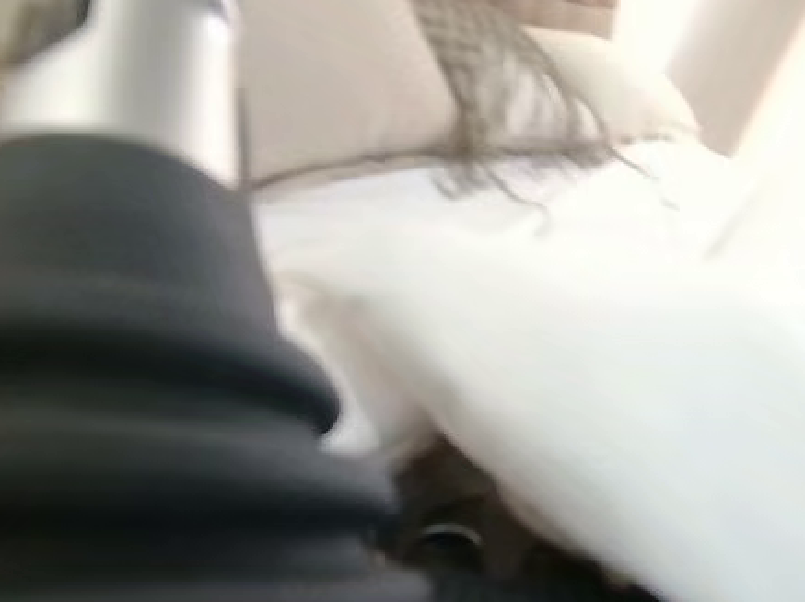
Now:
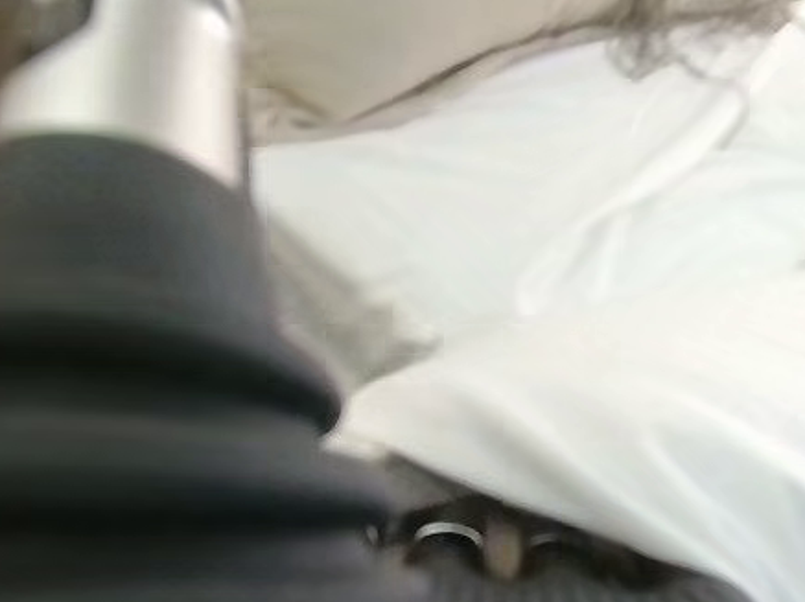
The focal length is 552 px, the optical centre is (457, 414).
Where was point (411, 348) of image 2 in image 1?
hidden
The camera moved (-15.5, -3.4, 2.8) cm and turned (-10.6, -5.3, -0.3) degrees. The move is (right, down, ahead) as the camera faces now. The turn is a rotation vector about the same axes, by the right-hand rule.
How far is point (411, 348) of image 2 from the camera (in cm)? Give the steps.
Same point in image 1: hidden, so can't triangulate
Estimated depth ≈ 40.4 cm
